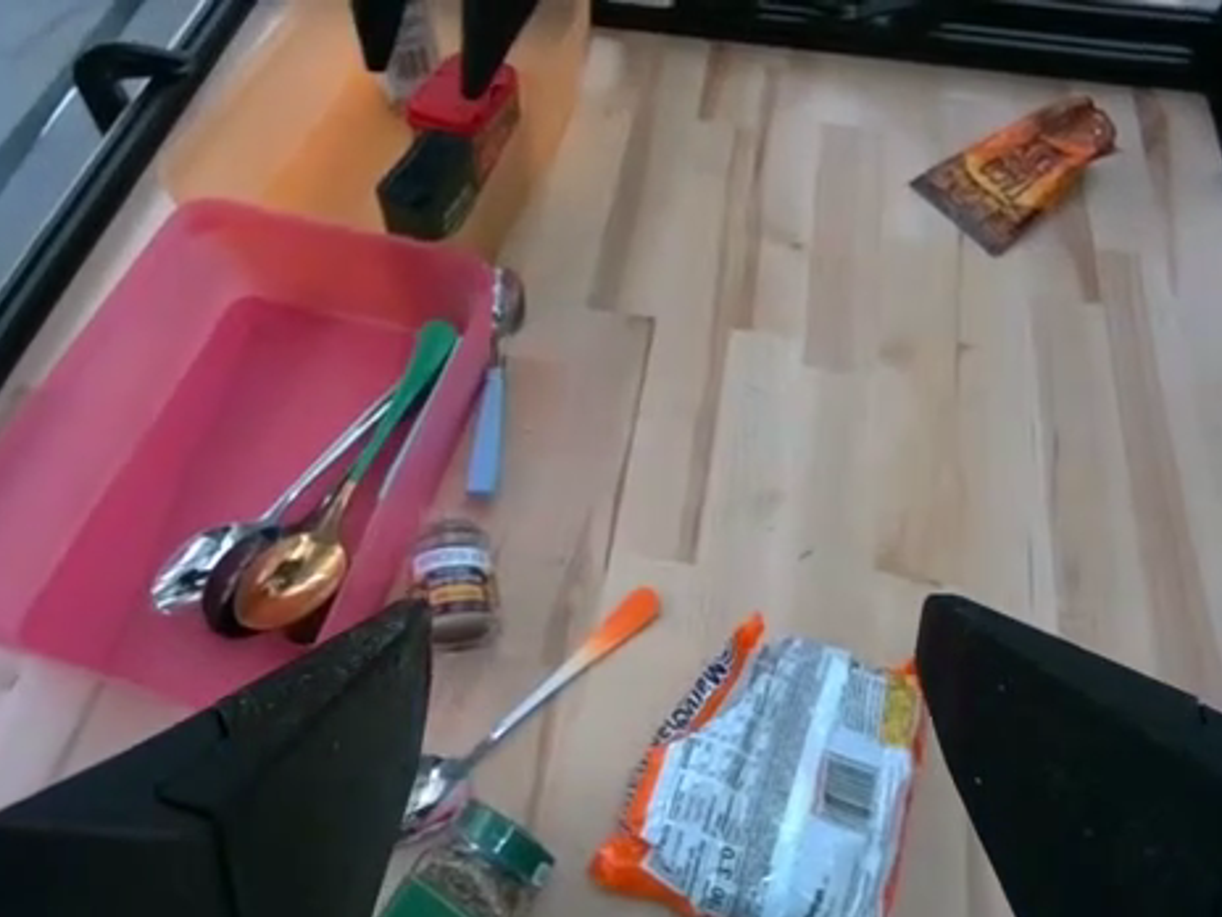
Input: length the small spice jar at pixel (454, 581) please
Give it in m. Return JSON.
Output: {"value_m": 0.058}
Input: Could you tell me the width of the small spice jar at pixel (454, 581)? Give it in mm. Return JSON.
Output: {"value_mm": 40}
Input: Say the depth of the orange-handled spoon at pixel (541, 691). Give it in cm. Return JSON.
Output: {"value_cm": 39.5}
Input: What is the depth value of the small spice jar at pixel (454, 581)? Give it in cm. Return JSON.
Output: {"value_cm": 38.1}
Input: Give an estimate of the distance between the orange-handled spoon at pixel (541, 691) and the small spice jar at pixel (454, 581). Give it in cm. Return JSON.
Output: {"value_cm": 6.6}
